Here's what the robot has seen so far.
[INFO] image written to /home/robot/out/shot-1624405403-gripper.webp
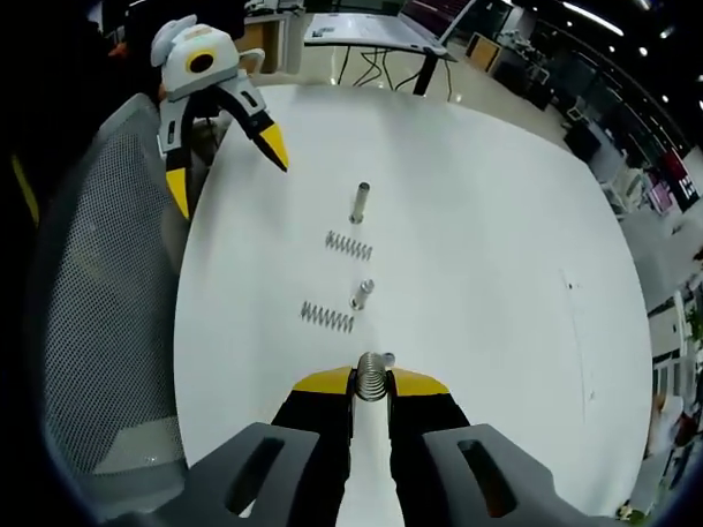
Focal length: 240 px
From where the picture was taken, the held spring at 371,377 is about 11.1cm away.
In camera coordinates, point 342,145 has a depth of 34.4cm.
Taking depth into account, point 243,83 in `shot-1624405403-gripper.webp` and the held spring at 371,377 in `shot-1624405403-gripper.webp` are 27.6cm apart.
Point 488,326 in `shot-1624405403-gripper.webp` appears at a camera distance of 25.4cm.
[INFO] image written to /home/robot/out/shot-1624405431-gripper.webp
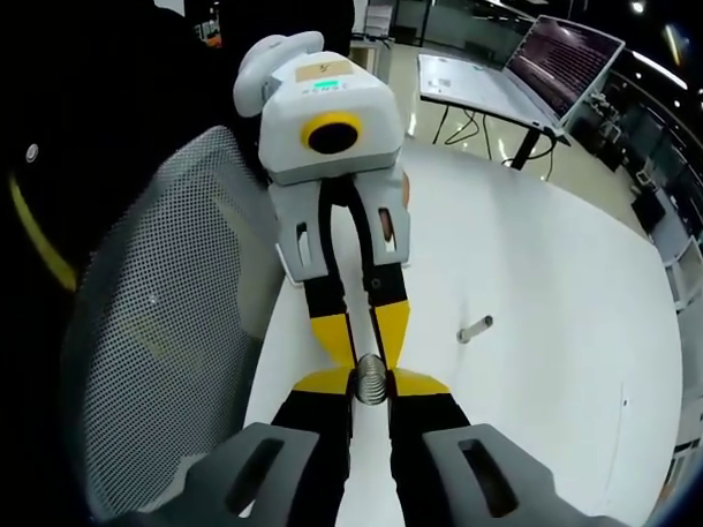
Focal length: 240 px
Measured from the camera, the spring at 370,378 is 11.3cm away.
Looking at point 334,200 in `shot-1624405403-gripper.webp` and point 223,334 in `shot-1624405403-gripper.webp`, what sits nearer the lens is point 223,334 in `shot-1624405403-gripper.webp`.
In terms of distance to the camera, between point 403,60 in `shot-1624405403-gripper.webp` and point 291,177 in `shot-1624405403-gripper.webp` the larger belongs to point 403,60 in `shot-1624405403-gripper.webp`.
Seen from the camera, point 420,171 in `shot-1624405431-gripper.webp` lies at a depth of 38.4cm.
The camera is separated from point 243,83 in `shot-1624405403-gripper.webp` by 18.1cm.
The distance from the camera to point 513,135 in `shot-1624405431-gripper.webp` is 197.7cm.
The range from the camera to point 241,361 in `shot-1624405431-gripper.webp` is 23.6cm.
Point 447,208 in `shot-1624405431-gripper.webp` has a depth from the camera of 34.1cm.
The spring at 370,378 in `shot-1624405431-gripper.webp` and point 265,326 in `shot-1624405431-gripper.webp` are 19.5cm apart.
